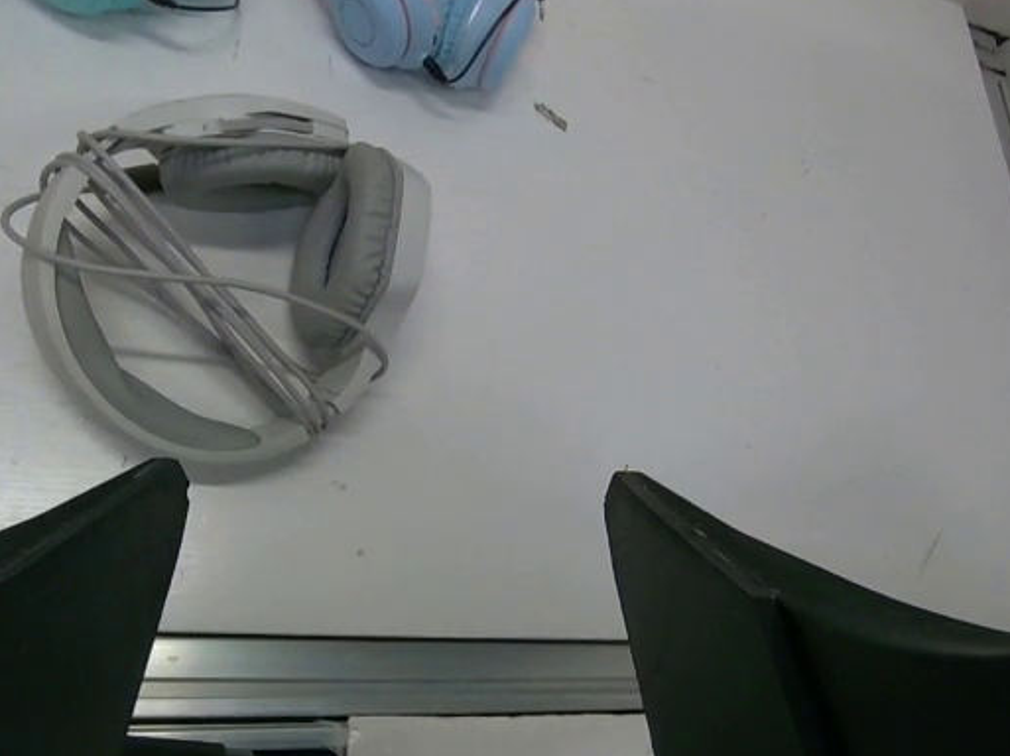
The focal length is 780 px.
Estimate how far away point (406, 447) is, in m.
0.472
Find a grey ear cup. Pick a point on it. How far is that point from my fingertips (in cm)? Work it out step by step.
Where the fingertips would meet: pixel (391, 479), depth ≈ 14.9 cm
Grey ear cup: pixel (211, 180), depth ≈ 40.2 cm
Forward = object depth - fingertip depth = 40.2 - 14.9 = 25.3 cm
Right of the fingertips ≈ -10.4 cm
Down from the fingertips ≈ -12.8 cm
Total distance = √(forward² + right² + down²) = √(25.3² + (-10.4)² + (-12.8)²) = 30.2 cm
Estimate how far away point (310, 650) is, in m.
0.419
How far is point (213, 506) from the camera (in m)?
0.422
